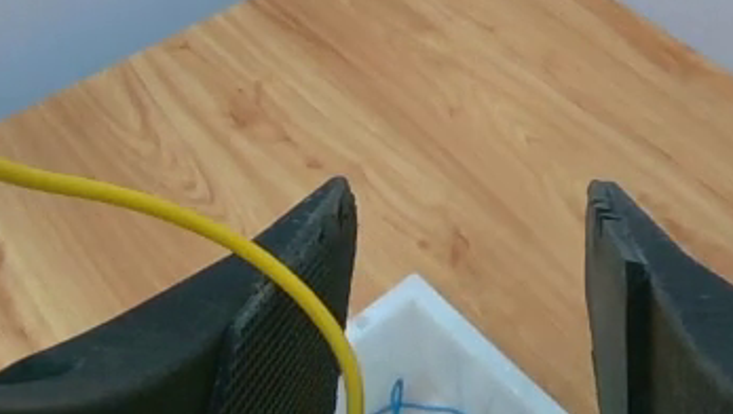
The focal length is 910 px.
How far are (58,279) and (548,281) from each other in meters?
0.282

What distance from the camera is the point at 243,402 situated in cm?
8.3

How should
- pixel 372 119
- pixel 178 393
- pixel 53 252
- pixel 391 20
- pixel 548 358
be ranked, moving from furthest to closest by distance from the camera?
pixel 391 20 → pixel 372 119 → pixel 53 252 → pixel 548 358 → pixel 178 393

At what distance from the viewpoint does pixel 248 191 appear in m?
0.590

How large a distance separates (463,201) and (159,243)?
0.183 m

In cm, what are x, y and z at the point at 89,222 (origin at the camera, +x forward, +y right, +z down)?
(58.8, -16.5, 0.7)

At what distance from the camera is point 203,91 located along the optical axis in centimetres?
65.2

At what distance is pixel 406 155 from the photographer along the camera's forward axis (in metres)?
0.593

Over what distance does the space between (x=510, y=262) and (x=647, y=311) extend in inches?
17.59

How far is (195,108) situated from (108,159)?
65 mm

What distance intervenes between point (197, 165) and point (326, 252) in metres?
0.501

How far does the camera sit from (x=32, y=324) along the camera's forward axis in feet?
1.798

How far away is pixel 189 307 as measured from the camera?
0.096m

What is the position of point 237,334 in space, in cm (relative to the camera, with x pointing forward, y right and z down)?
(9.0, -1.2, 1.2)

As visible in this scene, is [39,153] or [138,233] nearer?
[138,233]

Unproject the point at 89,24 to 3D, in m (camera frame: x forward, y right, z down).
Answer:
(0.688, -0.199, -0.135)

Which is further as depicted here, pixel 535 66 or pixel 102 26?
pixel 102 26

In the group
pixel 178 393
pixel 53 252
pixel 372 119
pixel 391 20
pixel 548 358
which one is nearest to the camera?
pixel 178 393

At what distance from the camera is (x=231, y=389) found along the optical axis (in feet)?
0.261

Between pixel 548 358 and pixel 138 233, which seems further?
pixel 138 233

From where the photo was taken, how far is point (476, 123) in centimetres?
60.4

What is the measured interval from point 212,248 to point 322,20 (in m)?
0.211

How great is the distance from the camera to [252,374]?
85 mm
